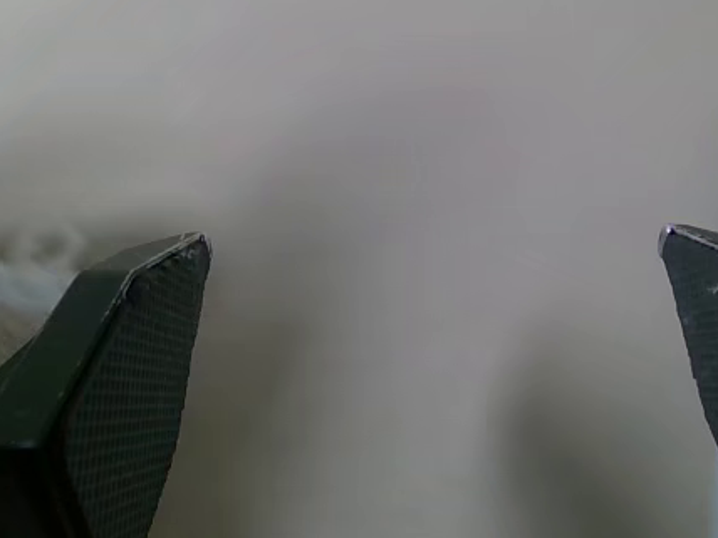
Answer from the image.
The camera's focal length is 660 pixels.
| direct distance pixel 705,250–pixel 522,537 (millimetres) | 63 |
| 3D dist pixel 119,332 to pixel 688,269 (millimetres) | 77 |
| pixel 688,269 z distance from camera (millimetres) | 95 |
